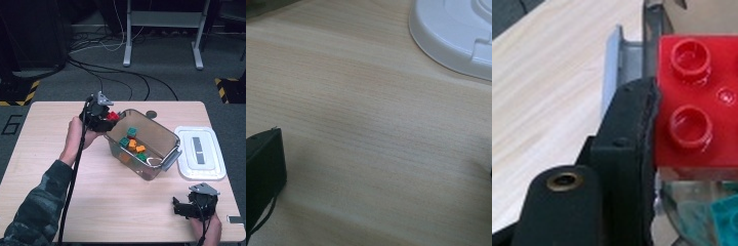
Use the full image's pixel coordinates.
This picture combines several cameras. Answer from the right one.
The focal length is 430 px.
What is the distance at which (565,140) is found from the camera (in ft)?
1.119

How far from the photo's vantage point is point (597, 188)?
71 mm

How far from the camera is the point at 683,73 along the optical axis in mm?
96

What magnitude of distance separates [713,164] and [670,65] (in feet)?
0.085

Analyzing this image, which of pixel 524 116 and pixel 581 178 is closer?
pixel 581 178

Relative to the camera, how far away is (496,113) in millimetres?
372

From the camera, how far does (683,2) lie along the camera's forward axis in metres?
0.224

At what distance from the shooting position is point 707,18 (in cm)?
23.8

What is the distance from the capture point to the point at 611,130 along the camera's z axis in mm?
82

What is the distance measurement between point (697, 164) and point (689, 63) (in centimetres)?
2.6

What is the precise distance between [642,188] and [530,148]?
279 mm

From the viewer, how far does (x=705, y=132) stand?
9.2 centimetres

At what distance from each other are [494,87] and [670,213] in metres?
0.262

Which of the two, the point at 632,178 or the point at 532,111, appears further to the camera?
the point at 532,111

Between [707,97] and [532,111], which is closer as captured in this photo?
[707,97]

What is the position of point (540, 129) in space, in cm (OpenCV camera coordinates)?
(-5.7, 0.4, 35.3)

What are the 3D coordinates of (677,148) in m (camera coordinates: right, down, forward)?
(0.014, 0.006, 0.094)
